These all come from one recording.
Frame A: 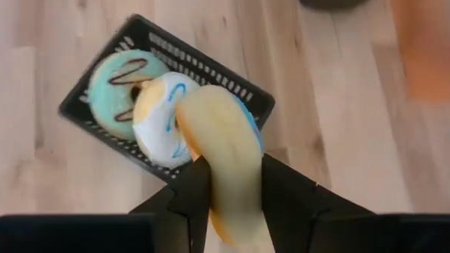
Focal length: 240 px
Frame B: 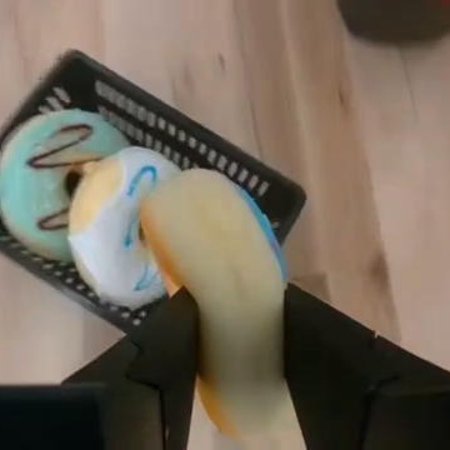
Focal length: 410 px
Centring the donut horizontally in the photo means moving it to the right.
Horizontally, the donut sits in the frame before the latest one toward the left.
